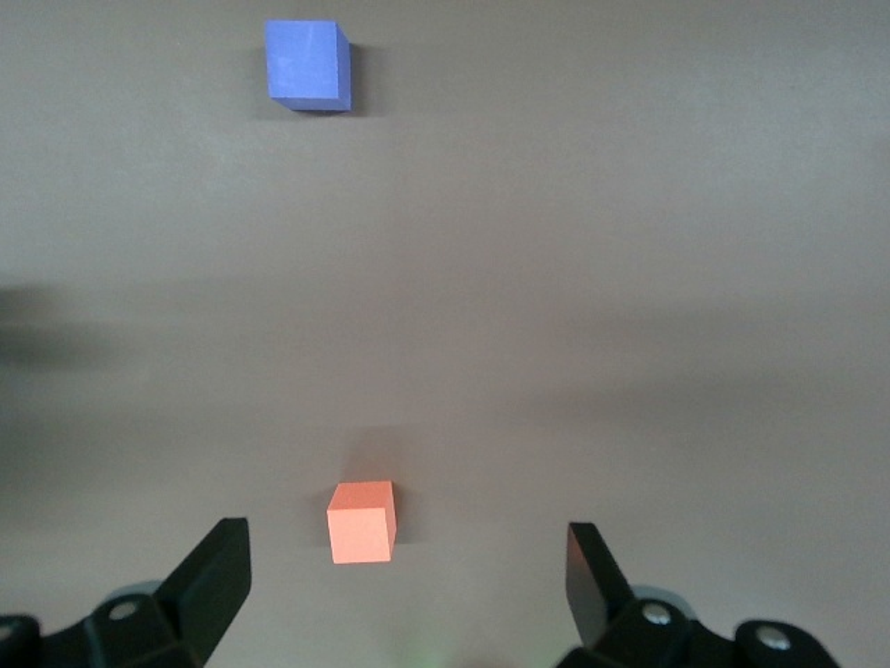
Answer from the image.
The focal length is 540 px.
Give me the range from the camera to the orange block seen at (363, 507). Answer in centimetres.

55.3 centimetres

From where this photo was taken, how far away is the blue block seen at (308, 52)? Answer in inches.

17.7 inches

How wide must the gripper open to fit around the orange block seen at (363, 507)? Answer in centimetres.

6.9 centimetres

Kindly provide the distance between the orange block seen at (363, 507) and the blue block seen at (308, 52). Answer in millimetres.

429 millimetres

